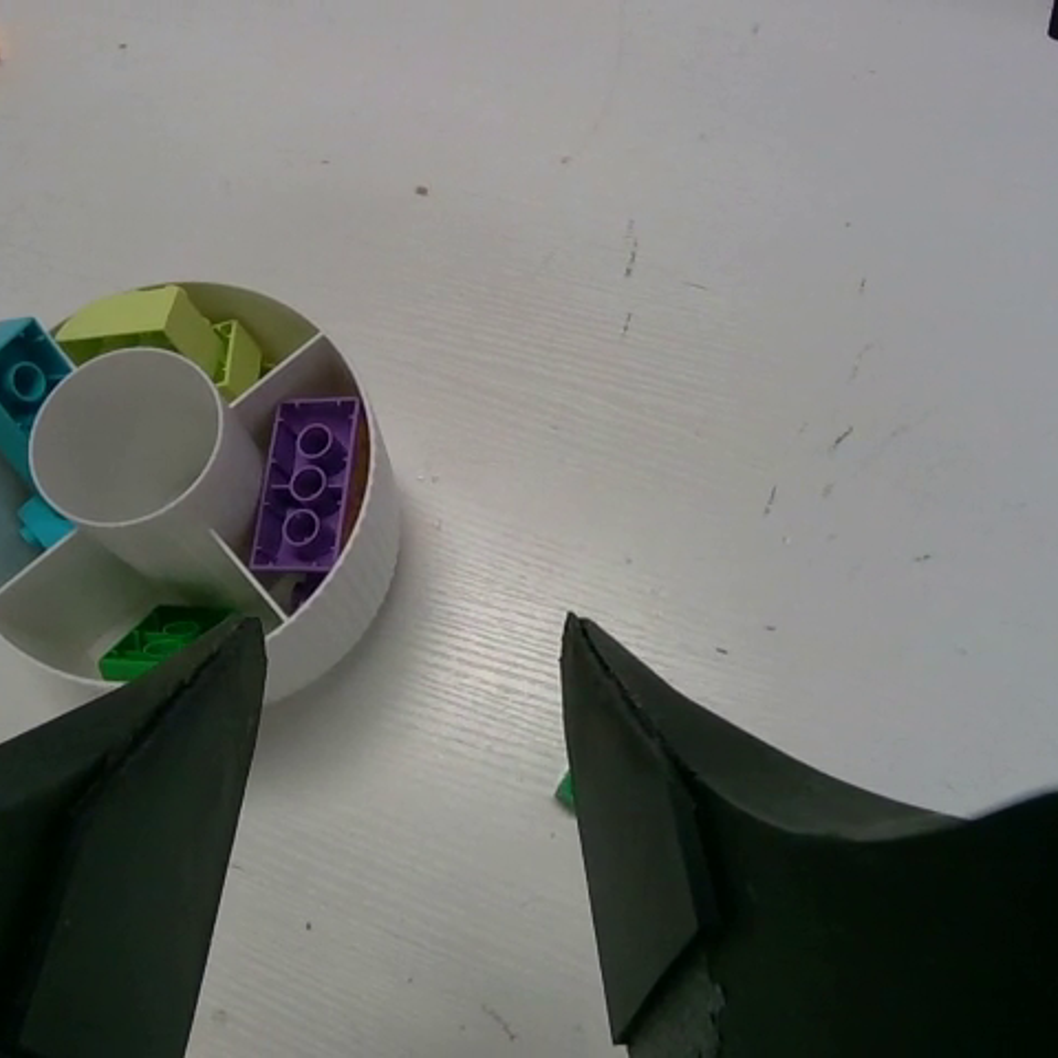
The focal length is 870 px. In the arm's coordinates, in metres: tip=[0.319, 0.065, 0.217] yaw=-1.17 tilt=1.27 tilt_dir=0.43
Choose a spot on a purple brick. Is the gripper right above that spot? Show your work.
Purple brick: at (311, 435)
Where the gripper would land: (477, 779)
Offset right in the image ≈ -0.053 m
Offset up in the image ≈ 0.108 m
Image right, in the arm's axes = (cos(yaw), sin(yaw)) = (cos(-1.17), sin(-1.17)) = (0.390, -0.921)
Image up, in the arm's axes = (-sin(yaw), cos(yaw)) = (0.921, 0.390)
Move = offset right · image right + offset up · image up = -0.053 · (0.390, -0.921) + 0.108 · (0.921, 0.390) = (0.079, 0.091) m
Goal = tip + move = (0.319, 0.065) + (0.079, 0.091) = (0.398, 0.156) m
Distance to move = √(0.079² + 0.091²) = 0.121 m
Lined up (within 0.02 m)? 0.121 ≥ 0.02, so no
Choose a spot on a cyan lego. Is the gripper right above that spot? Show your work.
Cyan lego: at (3, 375)
Where the gripper would land: (477, 779)
Offset right in the image ≈ -0.151 m
Offset up in the image ≈ 0.117 m
Image right, in the arm's axes = (cos(yaw), sin(yaw)) = (cos(-1.17), sin(-1.17)) = (0.390, -0.921)
Image up, in the arm's axes = (-sin(yaw), cos(yaw)) = (0.921, 0.390)
Move = offset right · image right + offset up · image up = -0.151 · (0.390, -0.921) + 0.117 · (0.921, 0.390) = (0.049, 0.185) m
Goal = tip + move = (0.319, 0.065) + (0.049, 0.185) = (0.368, 0.250) m
Distance to move = √(0.049² + 0.185²) = 0.191 m
Lined up (within 0.02 m)? 0.191 ≥ 0.02, so no
